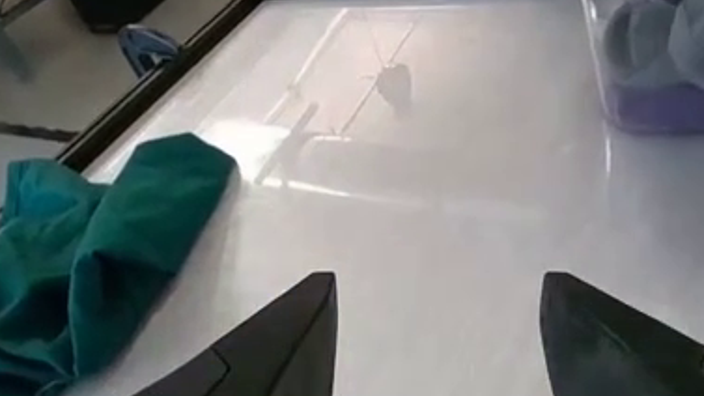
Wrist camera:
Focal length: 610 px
depth diff the spot at 368,230 - the spot at 456,282 (inches): 2.1
depth diff the spot at 591,141 - the spot at 267,346 (inches): 12.0
depth diff the spot at 146,96 - the spot at 434,309 (inches): 11.4
the spot at 639,21 depth (inches): 11.9
distance the spot at 368,230 to the spot at 591,141 (inches): 6.1
